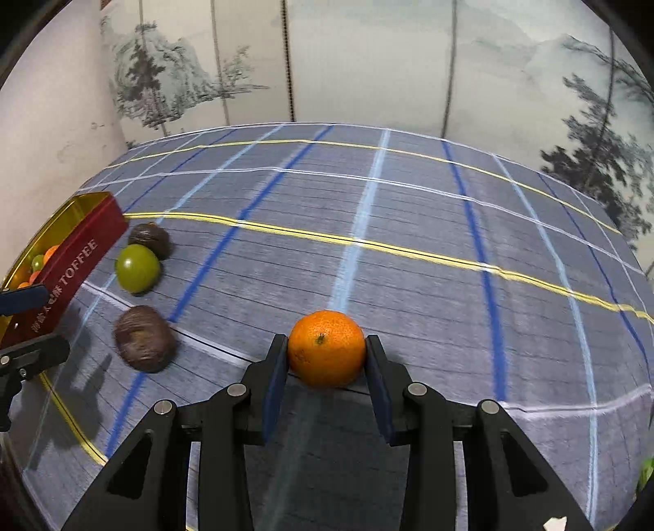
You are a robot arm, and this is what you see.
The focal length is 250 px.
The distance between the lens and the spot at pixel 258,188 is 25 centimeters.
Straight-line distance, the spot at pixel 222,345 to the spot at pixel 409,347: 11 centimeters.
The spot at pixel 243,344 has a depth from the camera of 14 centimeters.
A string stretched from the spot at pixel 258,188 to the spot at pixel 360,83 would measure 61 centimeters.
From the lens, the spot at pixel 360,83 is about 58 centimeters away.
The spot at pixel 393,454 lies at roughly 9 centimeters from the camera.
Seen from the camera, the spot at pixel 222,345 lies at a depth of 14 centimeters.
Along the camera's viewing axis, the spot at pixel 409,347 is 13 centimeters out.
